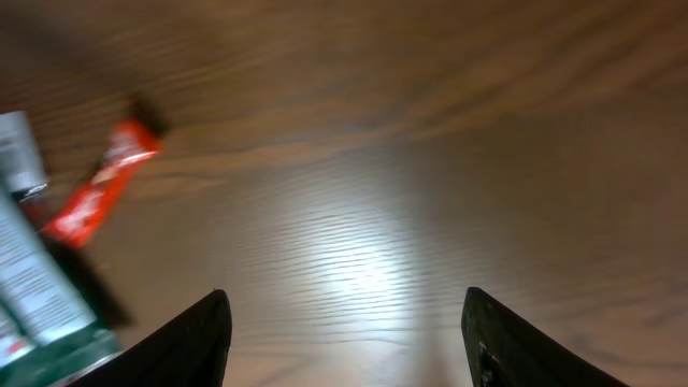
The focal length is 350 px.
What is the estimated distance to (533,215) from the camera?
25.0cm

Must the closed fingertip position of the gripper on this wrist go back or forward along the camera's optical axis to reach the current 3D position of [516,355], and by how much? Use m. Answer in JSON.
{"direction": "back", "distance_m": 0.029}

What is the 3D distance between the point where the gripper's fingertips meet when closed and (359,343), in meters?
0.239

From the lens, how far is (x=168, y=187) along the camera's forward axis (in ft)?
0.968

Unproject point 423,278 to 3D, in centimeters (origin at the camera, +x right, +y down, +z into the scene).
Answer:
(6.6, 7.0, 28.1)

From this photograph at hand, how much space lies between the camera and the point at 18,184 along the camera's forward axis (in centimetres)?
30.7

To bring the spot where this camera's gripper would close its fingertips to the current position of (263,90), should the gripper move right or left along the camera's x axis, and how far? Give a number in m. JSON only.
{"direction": "left", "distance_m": 0.056}

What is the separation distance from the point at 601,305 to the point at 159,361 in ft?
1.017

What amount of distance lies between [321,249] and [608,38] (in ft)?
0.789

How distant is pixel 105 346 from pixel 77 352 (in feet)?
0.089

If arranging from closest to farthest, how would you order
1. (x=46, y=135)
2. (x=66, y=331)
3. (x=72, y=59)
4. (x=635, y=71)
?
(x=635, y=71)
(x=72, y=59)
(x=46, y=135)
(x=66, y=331)

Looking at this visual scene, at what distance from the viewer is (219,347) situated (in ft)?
0.285

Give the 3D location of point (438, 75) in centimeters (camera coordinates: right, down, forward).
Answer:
(6.5, -7.7, 23.2)

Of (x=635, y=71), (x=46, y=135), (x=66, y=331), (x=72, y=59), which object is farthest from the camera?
(x=66, y=331)

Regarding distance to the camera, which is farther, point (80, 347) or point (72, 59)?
point (80, 347)

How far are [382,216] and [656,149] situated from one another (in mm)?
184

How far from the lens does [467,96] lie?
9.18 inches

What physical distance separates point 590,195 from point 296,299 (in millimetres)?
242

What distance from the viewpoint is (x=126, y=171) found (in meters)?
0.278

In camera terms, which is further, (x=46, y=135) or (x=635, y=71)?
(x=46, y=135)

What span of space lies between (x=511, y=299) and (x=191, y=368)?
263 mm

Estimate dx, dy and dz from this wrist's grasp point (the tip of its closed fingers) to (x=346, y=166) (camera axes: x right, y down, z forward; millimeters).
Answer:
(5, -54, 168)

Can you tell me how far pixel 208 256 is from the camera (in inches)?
12.22

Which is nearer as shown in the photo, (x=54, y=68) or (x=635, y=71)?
(x=635, y=71)

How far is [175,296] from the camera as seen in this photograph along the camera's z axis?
0.331 m

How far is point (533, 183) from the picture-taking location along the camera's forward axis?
0.797ft

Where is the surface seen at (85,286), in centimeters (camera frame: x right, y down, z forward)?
(-24.5, 9.1, 33.2)
